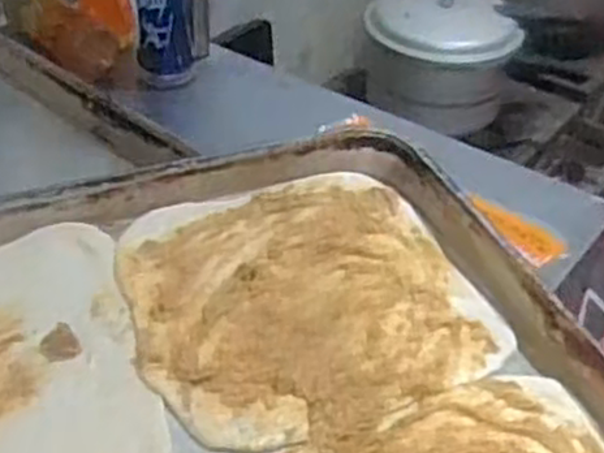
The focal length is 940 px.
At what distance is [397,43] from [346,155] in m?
1.14

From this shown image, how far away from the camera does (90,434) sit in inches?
17.13

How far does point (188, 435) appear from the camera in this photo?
437mm

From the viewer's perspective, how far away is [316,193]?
580 mm

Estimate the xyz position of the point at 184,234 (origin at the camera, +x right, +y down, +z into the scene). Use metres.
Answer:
(-0.069, 0.005, 0.547)

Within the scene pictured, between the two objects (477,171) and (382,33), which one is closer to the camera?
(477,171)

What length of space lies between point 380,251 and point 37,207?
0.20 m

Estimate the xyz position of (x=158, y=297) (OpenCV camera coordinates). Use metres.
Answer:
(-0.078, 0.039, 0.508)

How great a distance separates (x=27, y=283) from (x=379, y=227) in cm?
20.4

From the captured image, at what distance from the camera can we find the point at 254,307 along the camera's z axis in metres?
0.51

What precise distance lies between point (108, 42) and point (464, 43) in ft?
2.55

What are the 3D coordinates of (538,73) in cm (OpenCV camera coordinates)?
(45.5, -29.6, 183.2)

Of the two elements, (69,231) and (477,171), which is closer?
(69,231)

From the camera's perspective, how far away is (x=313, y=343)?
488mm

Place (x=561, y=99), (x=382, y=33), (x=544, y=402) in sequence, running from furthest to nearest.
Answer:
(x=561, y=99) > (x=382, y=33) > (x=544, y=402)

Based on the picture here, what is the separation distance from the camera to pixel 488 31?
1721 mm

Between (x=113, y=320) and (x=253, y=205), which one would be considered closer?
(x=113, y=320)

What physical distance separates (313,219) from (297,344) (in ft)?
0.32

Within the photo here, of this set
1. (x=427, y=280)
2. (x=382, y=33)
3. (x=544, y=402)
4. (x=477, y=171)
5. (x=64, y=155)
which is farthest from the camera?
(x=382, y=33)

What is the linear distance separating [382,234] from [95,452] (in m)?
0.21

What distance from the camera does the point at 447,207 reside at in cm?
56.0

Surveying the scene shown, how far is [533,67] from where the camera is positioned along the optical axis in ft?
6.03

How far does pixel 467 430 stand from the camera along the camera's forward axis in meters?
0.45
